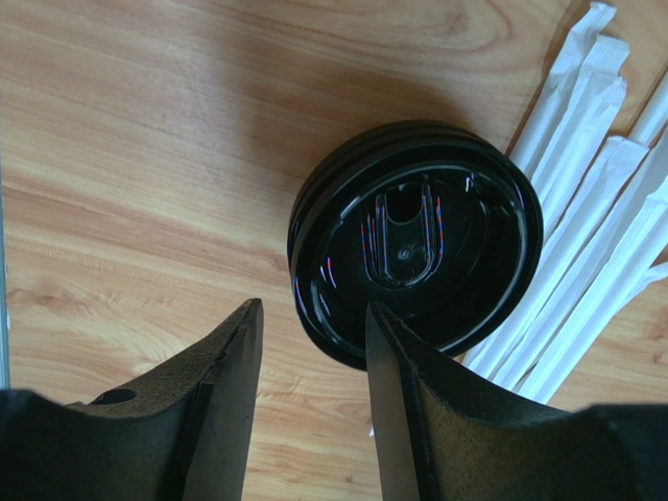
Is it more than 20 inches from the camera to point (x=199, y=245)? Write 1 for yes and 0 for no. 0
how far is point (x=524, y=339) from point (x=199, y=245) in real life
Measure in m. Around 0.168 metres.
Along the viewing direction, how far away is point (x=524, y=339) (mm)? Around 235 millimetres.
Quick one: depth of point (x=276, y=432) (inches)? Around 10.9 inches.
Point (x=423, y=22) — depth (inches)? Around 5.8 inches.
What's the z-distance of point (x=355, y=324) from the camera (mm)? Around 168 millimetres.
